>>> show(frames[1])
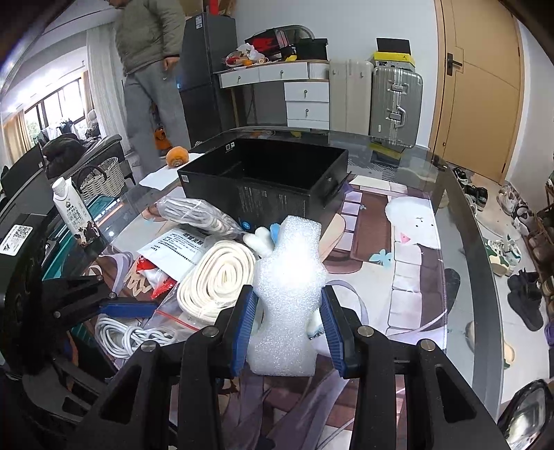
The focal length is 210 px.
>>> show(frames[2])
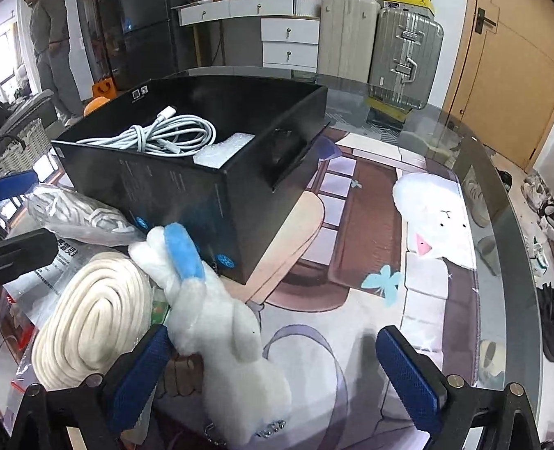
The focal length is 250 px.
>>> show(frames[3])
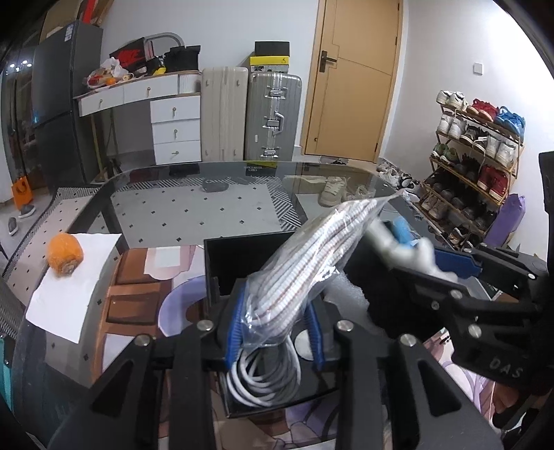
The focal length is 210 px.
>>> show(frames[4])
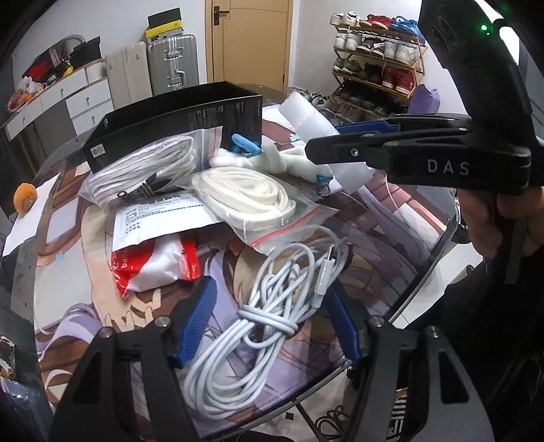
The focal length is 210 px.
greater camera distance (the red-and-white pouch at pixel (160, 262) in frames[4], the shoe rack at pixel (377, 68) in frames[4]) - the shoe rack
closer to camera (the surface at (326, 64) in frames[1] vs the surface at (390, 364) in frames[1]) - the surface at (390, 364) in frames[1]
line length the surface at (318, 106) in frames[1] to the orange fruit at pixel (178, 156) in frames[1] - 125.8 cm
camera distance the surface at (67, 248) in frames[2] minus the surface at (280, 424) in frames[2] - 3.4 cm
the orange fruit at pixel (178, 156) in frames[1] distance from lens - 39.9 cm
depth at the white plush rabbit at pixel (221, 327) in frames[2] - 8.9 cm
